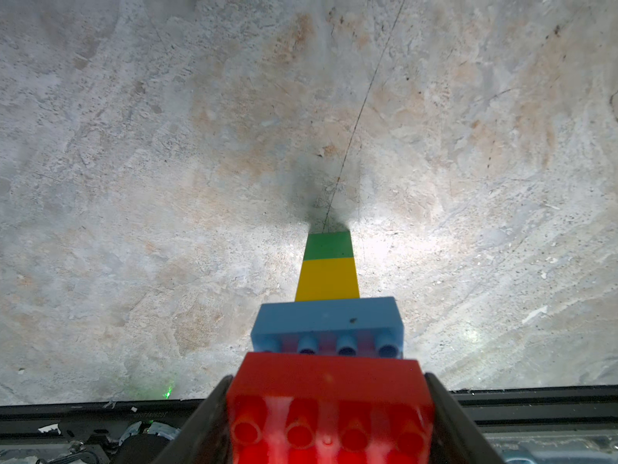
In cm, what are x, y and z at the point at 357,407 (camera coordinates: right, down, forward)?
(1.4, 4.8, 7.4)

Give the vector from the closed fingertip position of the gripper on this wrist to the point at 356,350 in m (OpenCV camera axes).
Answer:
(0.011, -0.009, 0.005)

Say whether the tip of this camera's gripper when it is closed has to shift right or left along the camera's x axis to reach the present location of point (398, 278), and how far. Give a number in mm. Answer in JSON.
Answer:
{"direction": "right", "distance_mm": 64}

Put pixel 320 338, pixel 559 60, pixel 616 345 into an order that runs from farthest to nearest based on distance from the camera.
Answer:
pixel 616 345, pixel 559 60, pixel 320 338

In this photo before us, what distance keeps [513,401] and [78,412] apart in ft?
1.458

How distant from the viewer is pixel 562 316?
201mm

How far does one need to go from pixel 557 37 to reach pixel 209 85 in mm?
202

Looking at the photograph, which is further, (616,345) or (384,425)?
(616,345)

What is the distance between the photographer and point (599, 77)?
0.141m

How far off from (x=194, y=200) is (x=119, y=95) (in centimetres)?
7.1

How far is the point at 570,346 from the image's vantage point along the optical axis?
0.691 ft

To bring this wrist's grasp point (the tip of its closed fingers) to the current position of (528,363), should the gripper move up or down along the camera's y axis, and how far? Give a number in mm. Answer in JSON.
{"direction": "down", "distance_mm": 61}

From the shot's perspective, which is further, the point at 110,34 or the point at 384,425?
the point at 110,34

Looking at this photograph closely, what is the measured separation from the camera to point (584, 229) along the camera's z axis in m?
0.173

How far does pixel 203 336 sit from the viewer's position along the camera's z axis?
0.785ft

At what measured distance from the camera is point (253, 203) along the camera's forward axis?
7.47 inches

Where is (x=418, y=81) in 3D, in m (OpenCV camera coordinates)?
(0.066, -0.084, 0.152)

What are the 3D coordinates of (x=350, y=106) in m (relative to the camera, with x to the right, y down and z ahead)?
(0.026, -0.073, 0.161)

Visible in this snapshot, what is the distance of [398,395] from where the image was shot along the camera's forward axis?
0.247 ft

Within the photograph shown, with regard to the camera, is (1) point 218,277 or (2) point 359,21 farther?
(1) point 218,277

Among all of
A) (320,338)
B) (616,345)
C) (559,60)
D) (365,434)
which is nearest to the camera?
(365,434)

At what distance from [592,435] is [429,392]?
33.7 centimetres

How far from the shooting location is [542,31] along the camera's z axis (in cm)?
13.7

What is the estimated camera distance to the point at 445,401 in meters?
0.073

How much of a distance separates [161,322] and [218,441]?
0.190 m

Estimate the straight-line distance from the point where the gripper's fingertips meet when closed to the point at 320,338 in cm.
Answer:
1.6

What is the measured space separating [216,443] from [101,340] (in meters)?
0.237
